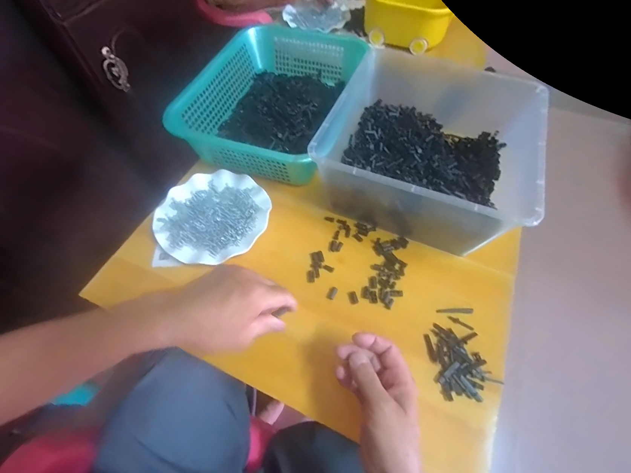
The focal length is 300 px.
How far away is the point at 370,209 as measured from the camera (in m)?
0.502

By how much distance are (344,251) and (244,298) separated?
0.227 m

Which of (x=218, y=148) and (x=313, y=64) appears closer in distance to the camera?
(x=218, y=148)

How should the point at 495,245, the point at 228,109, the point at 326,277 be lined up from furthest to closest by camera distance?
the point at 228,109
the point at 495,245
the point at 326,277

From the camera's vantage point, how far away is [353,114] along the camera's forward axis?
0.540 meters

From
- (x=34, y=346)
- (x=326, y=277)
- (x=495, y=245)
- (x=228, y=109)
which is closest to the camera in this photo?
(x=34, y=346)

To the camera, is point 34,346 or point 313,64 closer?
point 34,346

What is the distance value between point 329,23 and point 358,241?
684 millimetres

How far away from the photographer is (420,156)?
537 millimetres

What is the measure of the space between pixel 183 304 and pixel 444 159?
0.510 metres

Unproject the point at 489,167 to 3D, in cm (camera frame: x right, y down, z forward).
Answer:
(30.1, -12.0, 51.0)

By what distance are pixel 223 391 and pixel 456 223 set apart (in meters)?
0.447

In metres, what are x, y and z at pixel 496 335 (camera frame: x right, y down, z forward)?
(0.250, 0.136, 0.407)

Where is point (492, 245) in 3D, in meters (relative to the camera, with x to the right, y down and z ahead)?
(0.311, 0.016, 0.518)

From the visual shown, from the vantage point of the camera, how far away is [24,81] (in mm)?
513

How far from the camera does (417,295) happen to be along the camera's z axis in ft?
1.438

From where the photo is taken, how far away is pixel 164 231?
483mm

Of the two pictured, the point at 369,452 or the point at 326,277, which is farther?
the point at 326,277

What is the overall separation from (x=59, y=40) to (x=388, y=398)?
773 millimetres

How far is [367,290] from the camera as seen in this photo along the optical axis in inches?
17.41

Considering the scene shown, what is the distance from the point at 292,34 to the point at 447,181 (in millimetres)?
498

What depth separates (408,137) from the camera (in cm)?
55.7

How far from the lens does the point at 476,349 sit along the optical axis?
398 millimetres
